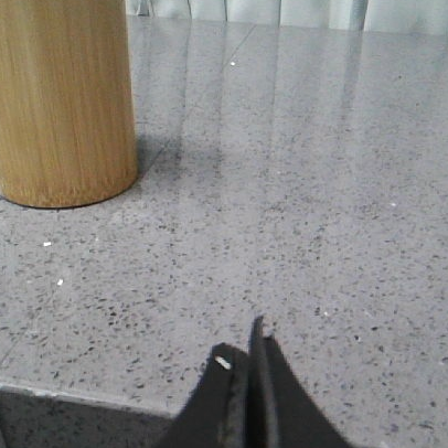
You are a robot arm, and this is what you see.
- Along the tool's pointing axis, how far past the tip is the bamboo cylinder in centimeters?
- Something like 17.0 cm.
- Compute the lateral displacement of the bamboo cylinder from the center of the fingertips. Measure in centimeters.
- Something like 9.2 cm to the left.
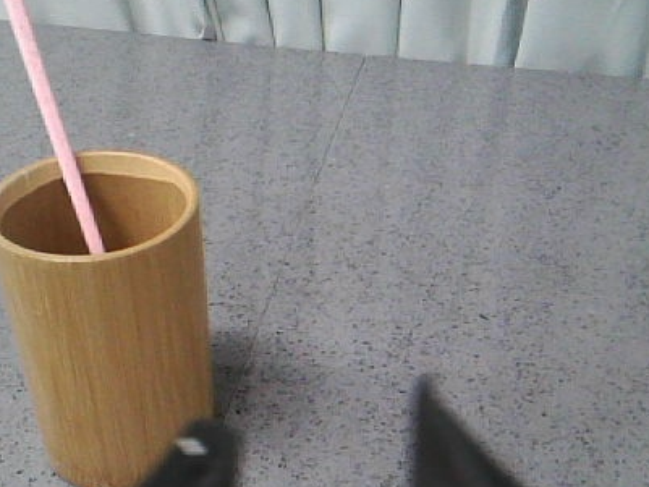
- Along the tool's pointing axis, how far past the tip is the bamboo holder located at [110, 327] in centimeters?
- Something like 17.4 cm.
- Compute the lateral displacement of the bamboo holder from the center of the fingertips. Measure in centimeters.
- Something like 7.7 cm to the left.
